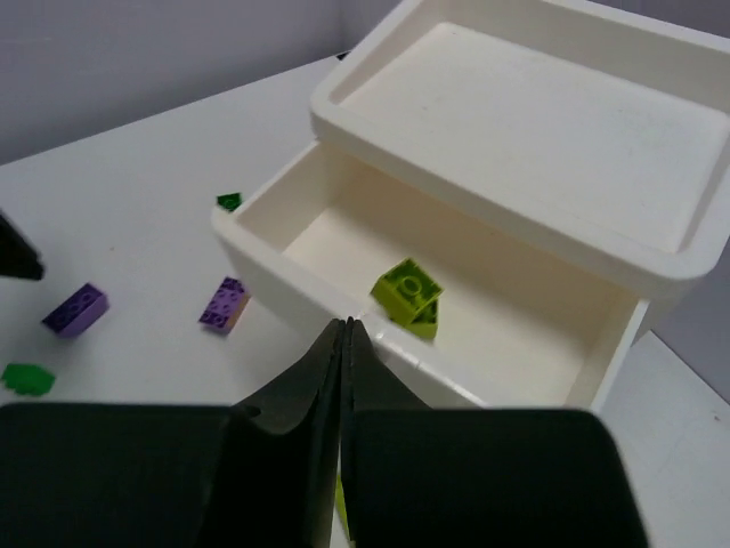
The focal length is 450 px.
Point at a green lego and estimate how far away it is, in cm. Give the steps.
Pixel: (404, 290)
Edges: (386, 273), (424, 311)
Span in the image = √((424 - 386)² + (311 - 273)²) = 54 px
Actual span ≈ 3.4 cm
Depth = focal length · actual span / span in the image = 450 · 3.4 / 54 = 28.3 cm
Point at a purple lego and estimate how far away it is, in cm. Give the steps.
Pixel: (84, 307)
Edges: (67, 300), (88, 326)
Span in the image = √((88 - 67)² + (326 - 300)²) = 33 px
Actual span ≈ 3.9 cm
Depth = focal length · actual span / span in the image = 450 · 3.9 / 33 = 53.2 cm
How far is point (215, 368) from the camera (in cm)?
47.0
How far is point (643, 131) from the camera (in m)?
0.30
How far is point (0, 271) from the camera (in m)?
0.33
